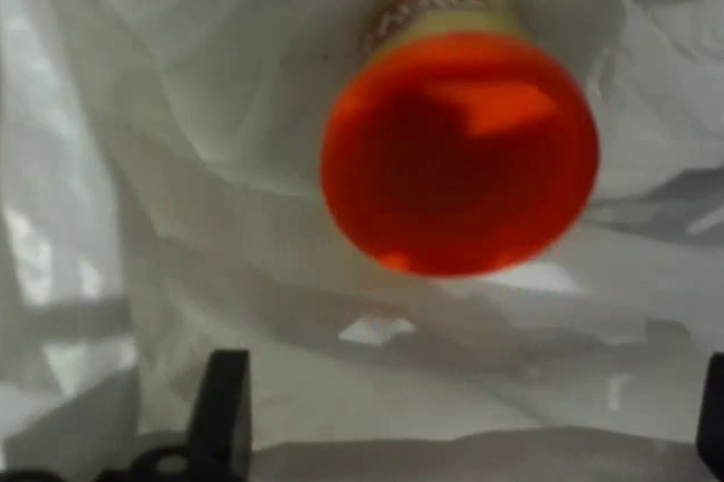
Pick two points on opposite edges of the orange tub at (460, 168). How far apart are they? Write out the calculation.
Physical size ≈ 5.1 cm
Edges: (338, 228), (547, 54)
Size in the image = √((547 − 338)² + (228 − 54)²) = 272 px
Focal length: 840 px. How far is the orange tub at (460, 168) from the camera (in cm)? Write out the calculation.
Distance = focal length × physical size / size in the image = 840 × 5.1 / 272 = 15.8 cm
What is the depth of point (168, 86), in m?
0.199
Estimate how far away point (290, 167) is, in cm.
20.7
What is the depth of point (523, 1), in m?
0.184
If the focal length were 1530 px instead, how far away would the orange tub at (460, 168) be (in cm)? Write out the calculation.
Distance = focal length × physical size / size in the image = 1530 × 5.1 / 272 = 28.7 cm
